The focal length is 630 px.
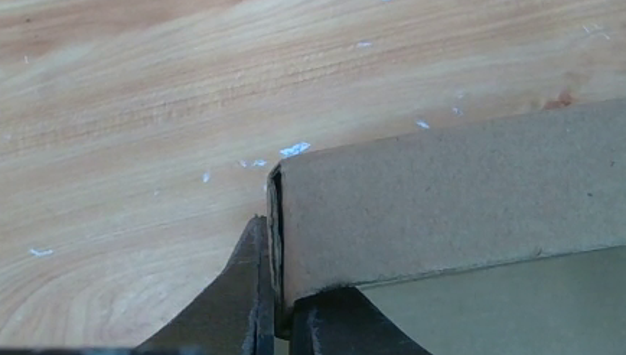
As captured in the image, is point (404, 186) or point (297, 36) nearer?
point (404, 186)

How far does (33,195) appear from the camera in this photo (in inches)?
7.03

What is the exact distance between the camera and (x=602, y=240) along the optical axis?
0.088 m

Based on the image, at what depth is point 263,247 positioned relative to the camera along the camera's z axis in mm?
125

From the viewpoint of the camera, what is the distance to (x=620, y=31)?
18.7 centimetres

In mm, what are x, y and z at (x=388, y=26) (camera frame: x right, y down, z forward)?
(22, -45, 186)

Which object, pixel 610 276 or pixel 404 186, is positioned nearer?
pixel 404 186

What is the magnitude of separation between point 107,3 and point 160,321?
0.095m

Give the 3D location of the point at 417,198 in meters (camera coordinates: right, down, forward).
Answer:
(0.015, 0.003, 0.092)

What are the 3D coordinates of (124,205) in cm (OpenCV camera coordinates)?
(-5.5, 0.8, 17.9)

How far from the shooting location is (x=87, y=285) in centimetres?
17.7

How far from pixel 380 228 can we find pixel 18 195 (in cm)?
13.0

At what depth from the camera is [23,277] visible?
176mm

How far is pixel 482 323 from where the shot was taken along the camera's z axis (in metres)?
0.174

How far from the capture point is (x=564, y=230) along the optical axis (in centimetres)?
8.9

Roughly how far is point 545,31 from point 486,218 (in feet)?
0.385

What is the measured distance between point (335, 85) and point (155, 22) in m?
0.057

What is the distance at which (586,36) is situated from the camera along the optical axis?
0.612 ft

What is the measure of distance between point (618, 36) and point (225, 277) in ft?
0.476

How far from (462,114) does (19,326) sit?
0.464 ft

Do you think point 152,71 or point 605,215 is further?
point 152,71
